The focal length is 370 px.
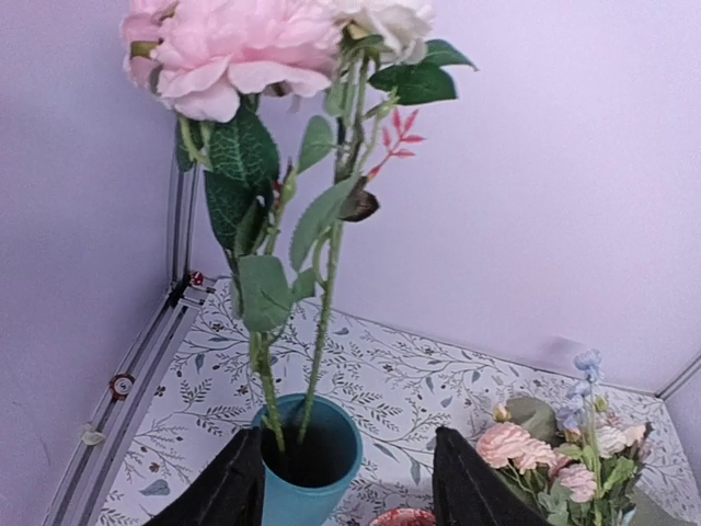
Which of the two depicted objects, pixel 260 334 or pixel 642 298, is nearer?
pixel 260 334

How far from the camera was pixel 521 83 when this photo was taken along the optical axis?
1.264 feet

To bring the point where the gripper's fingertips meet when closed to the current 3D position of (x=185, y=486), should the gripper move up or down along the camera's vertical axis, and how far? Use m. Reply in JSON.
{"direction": "down", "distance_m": 0.191}

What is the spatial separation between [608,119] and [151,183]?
591 millimetres

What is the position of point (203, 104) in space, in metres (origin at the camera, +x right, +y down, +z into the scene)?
(-0.052, -0.055, 0.120)

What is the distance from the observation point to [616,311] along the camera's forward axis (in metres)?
0.574

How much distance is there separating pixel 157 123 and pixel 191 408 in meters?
0.332

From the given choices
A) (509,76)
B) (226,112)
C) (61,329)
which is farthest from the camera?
(509,76)

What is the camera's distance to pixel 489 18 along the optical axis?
0.345 metres

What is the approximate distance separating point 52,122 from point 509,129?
0.475m

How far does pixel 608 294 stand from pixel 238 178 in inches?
25.95

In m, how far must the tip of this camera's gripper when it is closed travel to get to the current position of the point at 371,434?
0.400

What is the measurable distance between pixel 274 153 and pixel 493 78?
35.5 cm

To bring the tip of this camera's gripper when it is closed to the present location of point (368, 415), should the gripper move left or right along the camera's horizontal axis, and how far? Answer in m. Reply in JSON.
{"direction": "right", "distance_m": 0.028}

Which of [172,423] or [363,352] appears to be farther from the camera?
[363,352]

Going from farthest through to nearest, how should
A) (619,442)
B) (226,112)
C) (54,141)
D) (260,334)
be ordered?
(619,442)
(54,141)
(260,334)
(226,112)

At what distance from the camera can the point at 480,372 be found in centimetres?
59.9

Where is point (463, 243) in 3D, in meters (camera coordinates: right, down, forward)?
(0.169, -0.021, 0.523)

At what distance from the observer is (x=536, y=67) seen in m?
0.370

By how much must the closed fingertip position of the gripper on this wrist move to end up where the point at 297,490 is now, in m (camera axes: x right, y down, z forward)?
(-0.028, 0.078, 0.087)

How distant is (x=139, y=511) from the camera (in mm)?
280

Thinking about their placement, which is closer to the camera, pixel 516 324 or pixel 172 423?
pixel 172 423

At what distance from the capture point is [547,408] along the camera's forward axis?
1.708 feet

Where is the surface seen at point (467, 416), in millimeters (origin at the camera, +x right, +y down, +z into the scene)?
(183, 242, 515)

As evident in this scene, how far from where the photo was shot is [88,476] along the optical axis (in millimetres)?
291

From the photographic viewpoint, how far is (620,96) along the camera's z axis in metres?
0.370

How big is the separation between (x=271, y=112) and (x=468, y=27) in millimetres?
257
